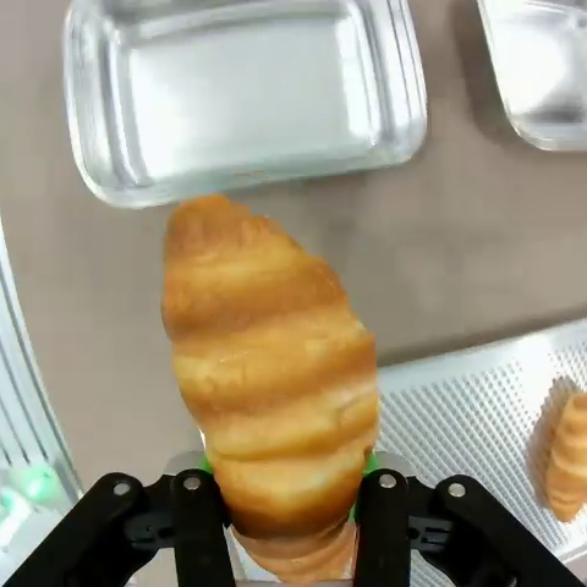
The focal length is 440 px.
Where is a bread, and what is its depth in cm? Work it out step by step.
Position in the image: (273, 355)
Edge pixels: (195, 417), (374, 345)
Size in the image = √((374 - 195)² + (417 - 345)²) = 193 px
Actual size ≈ 4.5 cm
Distance = focal length × actual size / size in the image = 440 × 4.5 / 193 = 10.3 cm
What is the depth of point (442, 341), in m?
0.306
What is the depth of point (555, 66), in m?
0.260
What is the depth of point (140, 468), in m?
0.309
